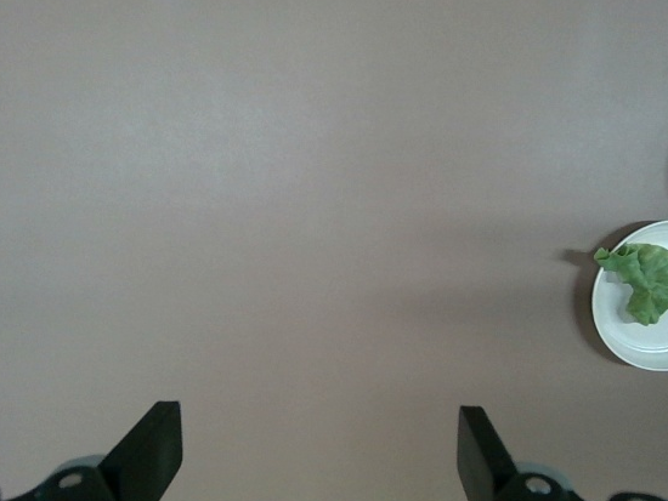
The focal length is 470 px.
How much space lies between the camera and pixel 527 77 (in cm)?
57.2

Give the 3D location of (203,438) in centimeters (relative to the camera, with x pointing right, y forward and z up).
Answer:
(-18.4, 66.8, -26.6)

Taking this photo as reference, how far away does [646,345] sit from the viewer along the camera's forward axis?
23.94 inches

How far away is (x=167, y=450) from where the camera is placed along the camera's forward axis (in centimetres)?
14.2

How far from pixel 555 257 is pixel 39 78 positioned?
699 mm

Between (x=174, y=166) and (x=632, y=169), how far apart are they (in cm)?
58.5

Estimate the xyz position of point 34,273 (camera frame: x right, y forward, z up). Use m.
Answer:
(-0.402, 0.641, -0.031)

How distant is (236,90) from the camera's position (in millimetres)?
592

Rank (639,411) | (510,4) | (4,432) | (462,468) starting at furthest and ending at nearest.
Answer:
(4,432) → (639,411) → (510,4) → (462,468)

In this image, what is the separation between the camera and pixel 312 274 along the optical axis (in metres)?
0.624

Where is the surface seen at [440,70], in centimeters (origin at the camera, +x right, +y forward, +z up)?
(13.1, 57.6, 22.2)

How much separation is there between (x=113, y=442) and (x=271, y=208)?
0.407 metres

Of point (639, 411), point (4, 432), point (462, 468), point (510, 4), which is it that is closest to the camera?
point (462, 468)

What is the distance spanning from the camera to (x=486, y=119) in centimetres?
58.3

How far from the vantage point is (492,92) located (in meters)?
0.577

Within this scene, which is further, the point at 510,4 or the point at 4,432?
the point at 4,432

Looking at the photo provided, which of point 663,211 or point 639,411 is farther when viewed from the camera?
point 639,411

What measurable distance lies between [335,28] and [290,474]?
60.4 centimetres

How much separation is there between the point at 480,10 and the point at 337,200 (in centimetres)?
29.0

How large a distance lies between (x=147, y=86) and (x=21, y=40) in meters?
0.165

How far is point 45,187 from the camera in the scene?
62.2cm

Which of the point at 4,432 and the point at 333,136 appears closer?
the point at 333,136

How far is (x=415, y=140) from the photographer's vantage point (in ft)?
1.937
